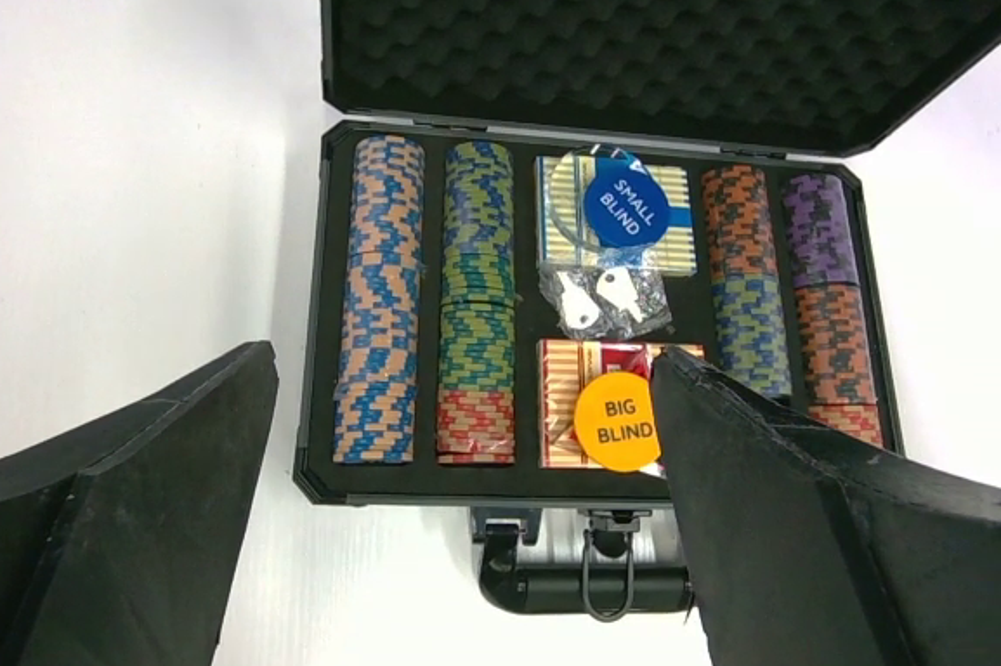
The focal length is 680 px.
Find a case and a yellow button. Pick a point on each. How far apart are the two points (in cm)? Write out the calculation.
Case: pixel (701, 14), depth: about 34.4 cm
Yellow button: pixel (613, 415), depth: about 33.3 cm
Offset across the image: about 20.8 cm
Depth offset = 34.4 - 33.3 = 1.1 cm
Distance = sqrt(offset across the image^2 + depth offset^2) = sqrt(20.8^2 + 1.1^2) = 20.8 cm
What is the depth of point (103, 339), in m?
0.384
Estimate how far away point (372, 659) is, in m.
0.353
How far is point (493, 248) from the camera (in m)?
0.359
